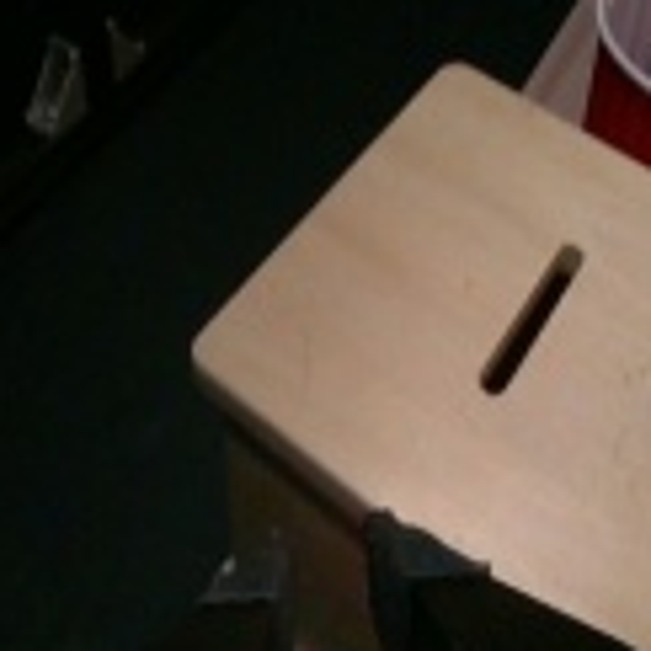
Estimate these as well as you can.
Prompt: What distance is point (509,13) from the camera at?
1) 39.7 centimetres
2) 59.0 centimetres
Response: 2)

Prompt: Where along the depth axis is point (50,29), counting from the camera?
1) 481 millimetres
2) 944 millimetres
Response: 1)

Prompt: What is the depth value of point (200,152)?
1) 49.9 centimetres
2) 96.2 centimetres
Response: 1)

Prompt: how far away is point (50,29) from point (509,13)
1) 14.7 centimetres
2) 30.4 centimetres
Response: 2)

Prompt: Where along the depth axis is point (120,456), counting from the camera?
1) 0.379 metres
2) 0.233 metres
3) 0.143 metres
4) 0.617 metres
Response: 1)

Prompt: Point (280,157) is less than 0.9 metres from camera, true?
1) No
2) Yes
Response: 2)

